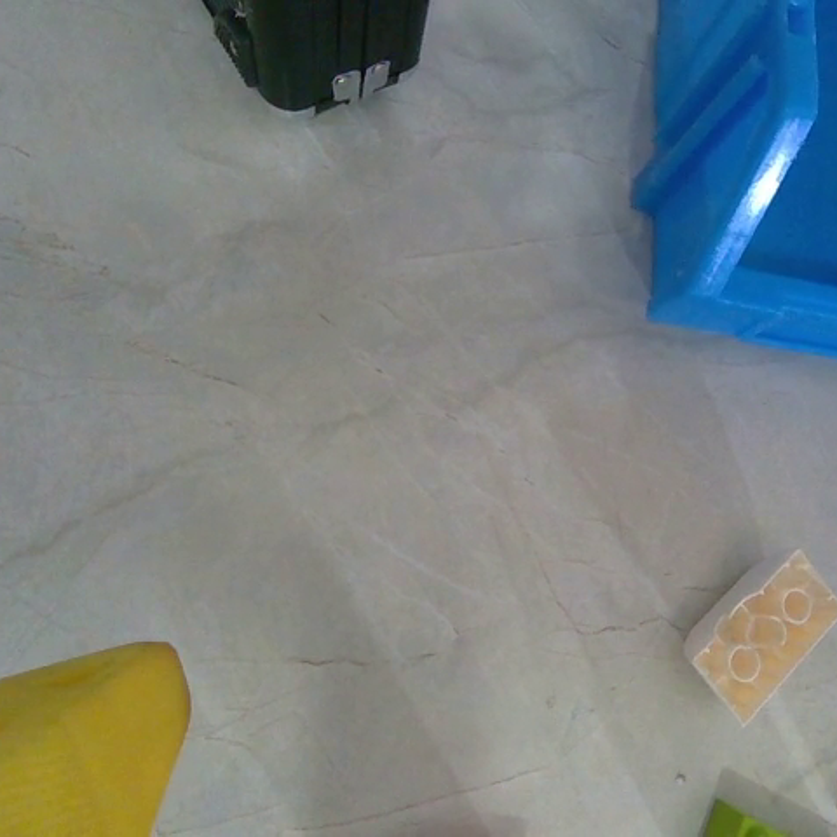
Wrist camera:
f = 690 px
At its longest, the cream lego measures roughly 0.062 m.
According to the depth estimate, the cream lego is 0.260 m from the camera.
